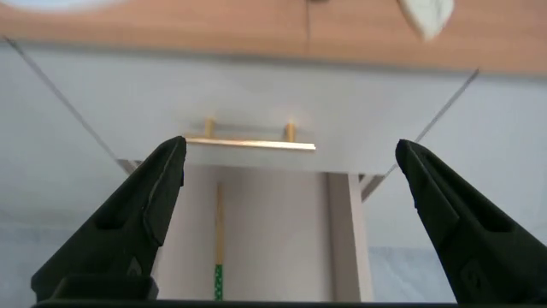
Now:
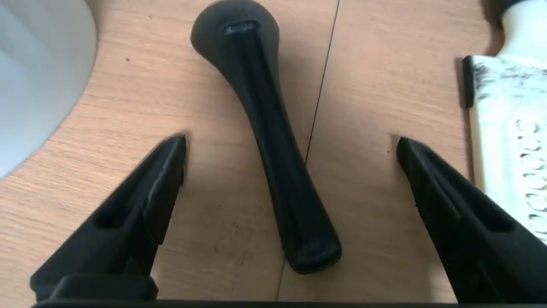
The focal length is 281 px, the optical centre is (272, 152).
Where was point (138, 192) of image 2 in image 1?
on the gripper
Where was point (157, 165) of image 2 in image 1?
on the gripper
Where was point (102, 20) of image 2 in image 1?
out of view
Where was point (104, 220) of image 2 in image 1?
on the gripper
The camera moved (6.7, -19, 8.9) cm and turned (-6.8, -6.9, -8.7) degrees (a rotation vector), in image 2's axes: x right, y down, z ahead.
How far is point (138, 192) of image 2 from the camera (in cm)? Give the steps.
Match in image 1: it moves with the camera, so can't triangulate
Estimated depth ~ 9.1 cm
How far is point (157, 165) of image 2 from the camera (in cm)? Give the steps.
Match in image 1: it moves with the camera, so can't triangulate
Estimated depth ~ 10.4 cm
